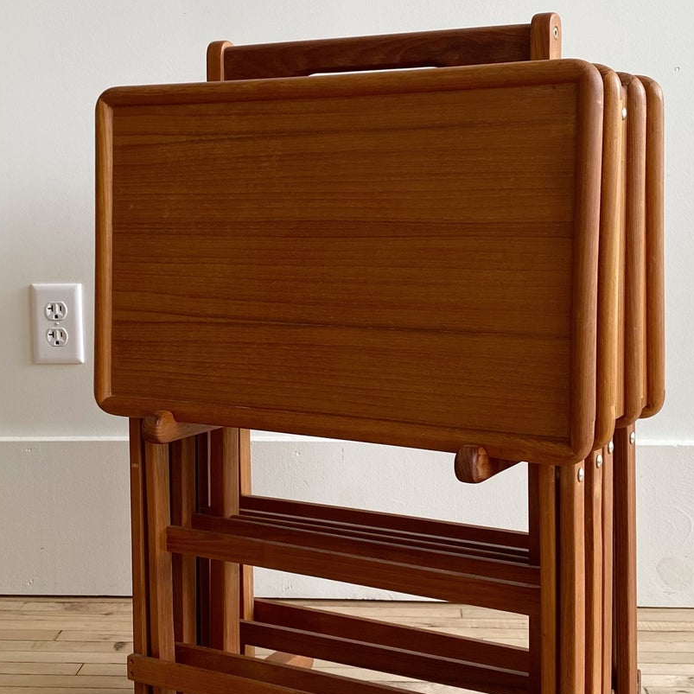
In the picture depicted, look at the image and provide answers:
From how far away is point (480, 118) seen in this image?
3.08 ft

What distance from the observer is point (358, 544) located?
113cm

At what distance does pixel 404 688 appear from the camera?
1299 mm

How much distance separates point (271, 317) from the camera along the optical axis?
105cm

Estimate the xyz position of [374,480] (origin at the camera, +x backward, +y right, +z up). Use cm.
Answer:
(-160, 4, -18)

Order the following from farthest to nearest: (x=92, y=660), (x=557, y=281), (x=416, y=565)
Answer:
(x=92, y=660)
(x=416, y=565)
(x=557, y=281)

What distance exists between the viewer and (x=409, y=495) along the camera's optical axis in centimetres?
160

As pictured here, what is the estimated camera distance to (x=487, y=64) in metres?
0.98

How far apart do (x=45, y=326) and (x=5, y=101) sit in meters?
0.31

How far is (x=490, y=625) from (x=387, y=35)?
78cm

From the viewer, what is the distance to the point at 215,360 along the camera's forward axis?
3.56ft

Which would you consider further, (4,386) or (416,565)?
(4,386)

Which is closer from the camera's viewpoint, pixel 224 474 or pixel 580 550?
pixel 580 550

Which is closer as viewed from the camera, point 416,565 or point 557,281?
point 557,281

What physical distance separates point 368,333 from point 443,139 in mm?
174

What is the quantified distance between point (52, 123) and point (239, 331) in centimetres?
66

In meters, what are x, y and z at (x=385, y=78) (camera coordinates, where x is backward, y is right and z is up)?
(-0.97, 0.03, 0.22)

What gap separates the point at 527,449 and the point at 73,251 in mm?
855

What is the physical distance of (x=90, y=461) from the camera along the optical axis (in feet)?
5.29

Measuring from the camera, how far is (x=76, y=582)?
163cm

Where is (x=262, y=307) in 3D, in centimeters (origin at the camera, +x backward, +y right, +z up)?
(-105, -8, 4)

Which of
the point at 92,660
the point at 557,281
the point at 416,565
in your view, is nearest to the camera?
the point at 557,281

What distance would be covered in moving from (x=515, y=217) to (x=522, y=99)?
91 millimetres
